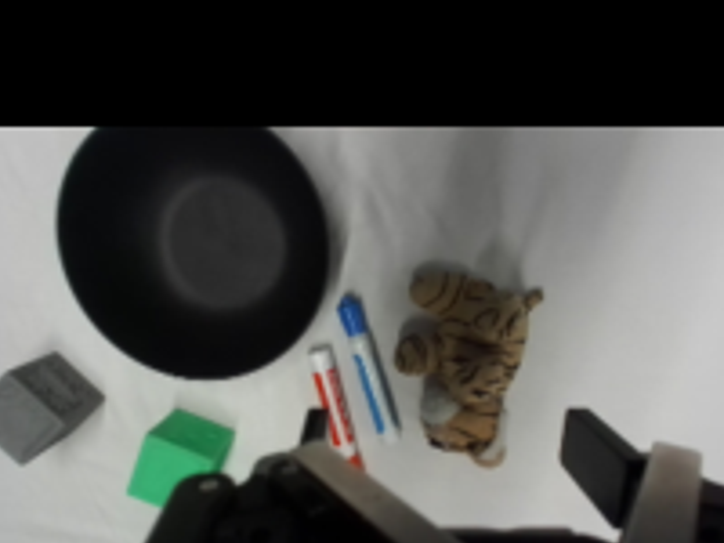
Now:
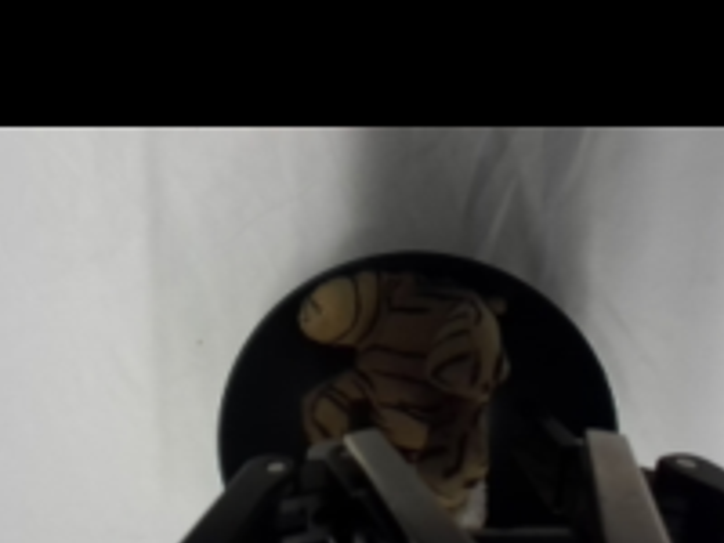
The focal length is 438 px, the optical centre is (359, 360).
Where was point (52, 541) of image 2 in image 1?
out of view
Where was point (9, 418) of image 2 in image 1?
out of view
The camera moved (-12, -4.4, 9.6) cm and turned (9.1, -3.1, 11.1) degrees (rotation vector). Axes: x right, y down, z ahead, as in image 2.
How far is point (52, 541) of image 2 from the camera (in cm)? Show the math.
Same point in image 1: out of view, so can't triangulate
Estimated depth ~ 27.5 cm
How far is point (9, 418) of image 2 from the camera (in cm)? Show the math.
Same point in image 1: out of view, so can't triangulate
Estimated depth ~ 26.6 cm
